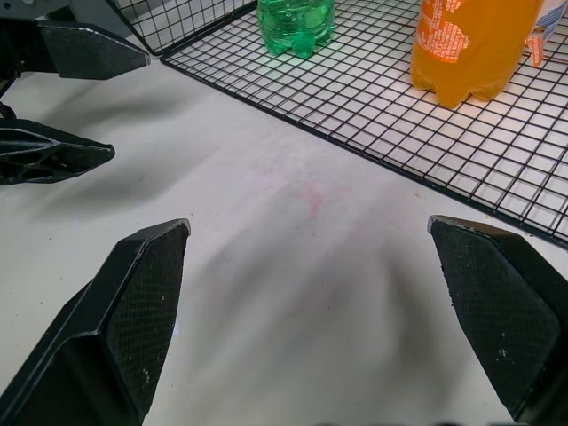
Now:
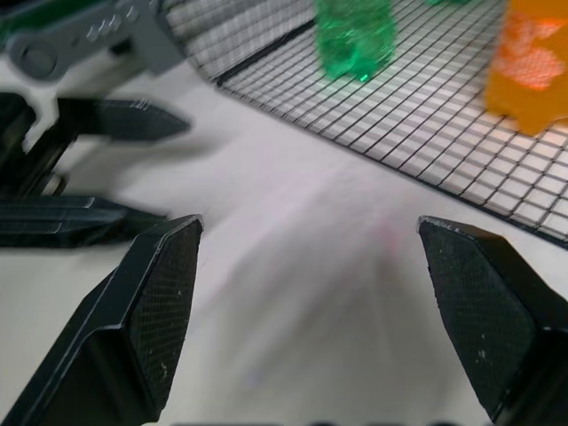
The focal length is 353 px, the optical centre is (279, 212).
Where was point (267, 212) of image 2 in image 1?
[202, 175]
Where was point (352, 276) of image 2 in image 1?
[276, 231]
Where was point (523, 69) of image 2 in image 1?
[438, 43]
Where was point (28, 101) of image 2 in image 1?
out of view
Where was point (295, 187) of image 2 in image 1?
[231, 152]
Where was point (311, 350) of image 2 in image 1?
[230, 296]
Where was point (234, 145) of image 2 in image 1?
[175, 114]
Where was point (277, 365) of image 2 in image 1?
[197, 310]
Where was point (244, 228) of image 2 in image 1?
[178, 190]
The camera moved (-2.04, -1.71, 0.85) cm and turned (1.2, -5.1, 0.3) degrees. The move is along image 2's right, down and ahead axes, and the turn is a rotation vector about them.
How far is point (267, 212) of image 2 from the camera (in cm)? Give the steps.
Same point in image 1: (202, 175)
Lens distortion: small
Corrected for the turn = (202, 175) rotated by (-1.2, 5.1, -0.3) degrees = (234, 183)
Shift in x = 234 - 267 = -33 px
Pixels from centre = 234 - 279 = -45 px
Depth = (focal length × move right - pixels from centre × move ahead) / shift = (353 × (-2.04) - (-45) × 0.85) / (-33) = (-720.12 - (-38.25)) / (-33) = -681.87 / (-33) = 20.7 cm
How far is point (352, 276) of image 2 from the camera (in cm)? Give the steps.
Same point in image 1: (276, 231)
Lens distortion: small
Corrected for the turn = (276, 231) rotated by (-1.2, 5.1, -0.3) degrees = (308, 238)
Shift in x = 308 - 352 = -44 px
Pixels from centre = 308 - 279 = 29 px
Depth = (focal length × move right - pixels from centre × move ahead) / shift = (353 × (-2.04) - 29 × 0.85) / (-44) = (-720.12 - 24.65) / (-44) = -744.77 / (-44) = 16.9 cm
